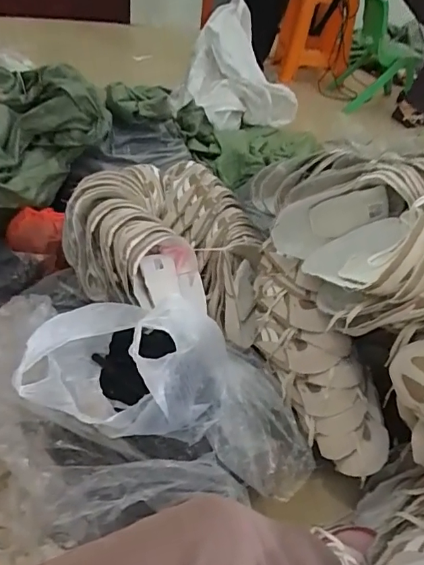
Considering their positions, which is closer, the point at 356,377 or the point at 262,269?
the point at 356,377

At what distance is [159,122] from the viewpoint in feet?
4.845

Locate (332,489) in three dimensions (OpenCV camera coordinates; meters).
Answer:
(0.221, 0.381, 0.865)

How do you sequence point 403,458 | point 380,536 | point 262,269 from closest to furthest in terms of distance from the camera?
point 380,536 → point 403,458 → point 262,269

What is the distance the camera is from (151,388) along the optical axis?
642 millimetres

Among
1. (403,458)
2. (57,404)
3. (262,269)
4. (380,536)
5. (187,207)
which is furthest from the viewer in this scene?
(187,207)

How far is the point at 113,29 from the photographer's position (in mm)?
2539

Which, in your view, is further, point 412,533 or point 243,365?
point 243,365

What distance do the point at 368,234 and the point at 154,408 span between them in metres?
0.457

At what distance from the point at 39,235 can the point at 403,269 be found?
29.72 inches

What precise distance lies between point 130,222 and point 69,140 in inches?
17.23

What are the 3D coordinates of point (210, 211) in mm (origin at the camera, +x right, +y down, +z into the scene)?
(-3, -159, 1069)

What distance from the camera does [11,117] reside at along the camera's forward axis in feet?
3.683

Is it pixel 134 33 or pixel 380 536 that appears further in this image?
pixel 134 33

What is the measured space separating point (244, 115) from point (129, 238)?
1.565m

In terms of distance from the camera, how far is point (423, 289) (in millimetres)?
647

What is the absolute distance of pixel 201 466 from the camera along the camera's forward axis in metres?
0.699

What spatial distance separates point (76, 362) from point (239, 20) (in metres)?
2.026

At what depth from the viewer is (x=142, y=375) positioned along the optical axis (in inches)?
25.83

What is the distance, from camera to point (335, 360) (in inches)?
31.41

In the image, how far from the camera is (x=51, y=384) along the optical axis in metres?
0.669

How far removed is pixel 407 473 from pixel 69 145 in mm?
1049

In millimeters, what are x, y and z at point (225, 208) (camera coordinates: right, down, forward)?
(31, -167, 1078)
